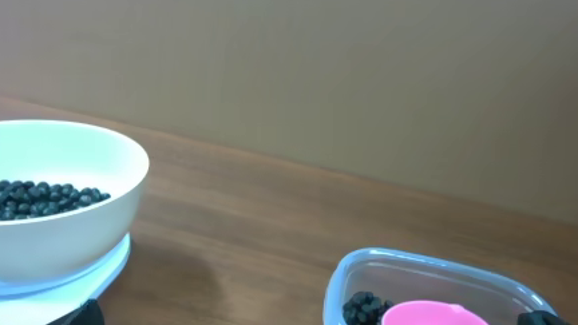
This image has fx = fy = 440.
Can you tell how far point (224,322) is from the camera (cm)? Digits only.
34.3

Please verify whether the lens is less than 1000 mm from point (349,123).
yes

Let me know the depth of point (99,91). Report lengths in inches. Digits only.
26.7

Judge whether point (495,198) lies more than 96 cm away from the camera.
no

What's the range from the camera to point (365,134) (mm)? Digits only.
608

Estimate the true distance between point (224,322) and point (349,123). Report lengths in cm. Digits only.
34.8

